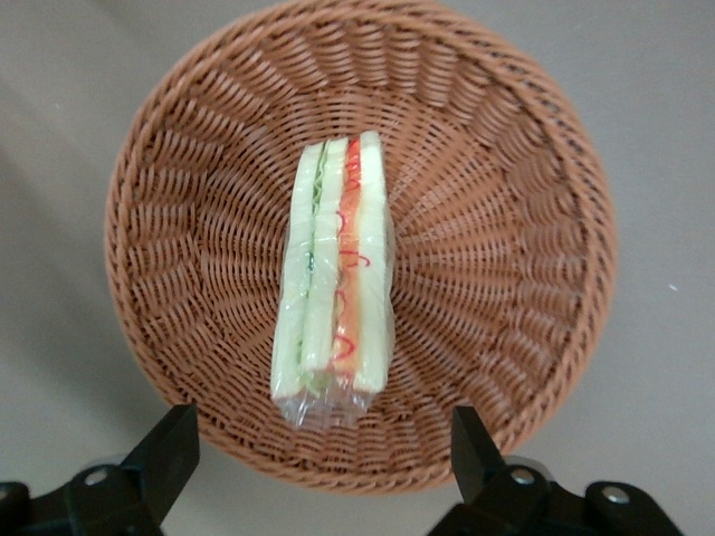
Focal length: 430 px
Euclidean distance the surface at (x=295, y=479) to the surface at (x=555, y=34):
0.320 m.
distance camera to the surface at (x=295, y=479):
0.282 m.
range to the surface at (x=398, y=355):
0.304 m.
lens-to-surface at (x=374, y=338) distance:
0.188 m.
